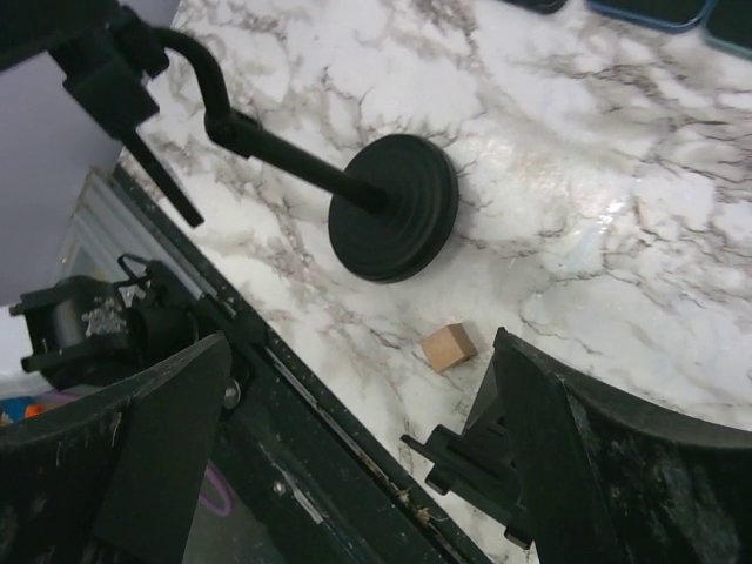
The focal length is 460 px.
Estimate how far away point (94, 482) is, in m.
0.079
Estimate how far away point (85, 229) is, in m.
0.607
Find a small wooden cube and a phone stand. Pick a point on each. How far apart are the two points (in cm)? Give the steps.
Small wooden cube: at (449, 346), depth ≈ 30.8 cm
Phone stand: at (393, 209), depth ≈ 33.8 cm
Difference across the image ≈ 10.3 cm
Depth difference = 33.8 - 30.8 = 3.0 cm
Distance = √(difference across the image² + depth difference²) = √(10.3² + 3.0²) = 10.7 cm
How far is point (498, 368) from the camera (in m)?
0.143
